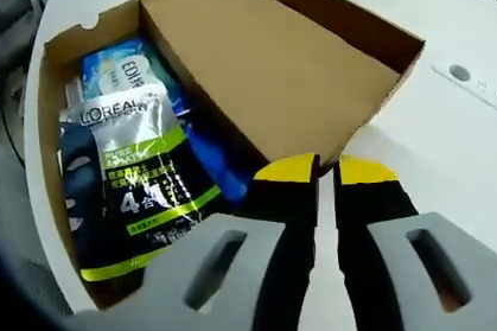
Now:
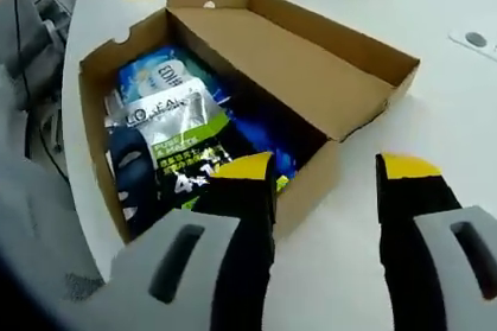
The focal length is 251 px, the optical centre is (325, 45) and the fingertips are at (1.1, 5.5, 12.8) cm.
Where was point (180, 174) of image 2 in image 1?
[128, 192]
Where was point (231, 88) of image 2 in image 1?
[192, 100]
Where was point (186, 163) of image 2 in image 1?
[135, 179]
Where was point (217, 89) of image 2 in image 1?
[178, 98]
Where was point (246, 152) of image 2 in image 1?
[198, 177]
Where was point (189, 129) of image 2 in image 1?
[143, 141]
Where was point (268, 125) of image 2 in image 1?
[225, 149]
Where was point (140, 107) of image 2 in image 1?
[96, 106]
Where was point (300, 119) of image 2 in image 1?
[253, 148]
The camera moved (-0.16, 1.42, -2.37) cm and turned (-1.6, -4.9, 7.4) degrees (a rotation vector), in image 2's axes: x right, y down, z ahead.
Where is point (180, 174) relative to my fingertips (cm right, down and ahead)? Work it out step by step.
Same point in image 1: (128, 192)
Lens distortion: too large to triangulate
Depth ~ 13.8 cm
Right of the camera ~ -10.2 cm
Down from the camera ~ 9.1 cm
Offset = (right, down, depth) - fingertips = (-10.2, 9.1, 13.8) - (1.1, 5.5, 12.8) = (-11.3, 3.6, 1.0) cm
Would closing now pinch that exact spot? no
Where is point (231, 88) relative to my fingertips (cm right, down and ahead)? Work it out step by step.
Same point in image 1: (192, 100)
Lens distortion: too large to triangulate
Depth ~ 22.4 cm
Right of the camera ~ -8.9 cm
Down from the camera ~ 4.1 cm
Offset = (right, down, depth) - fingertips = (-8.9, 4.1, 22.4) - (1.1, 5.5, 12.8) = (-10.0, -1.4, 9.6) cm
Would closing now pinch that exact spot? no
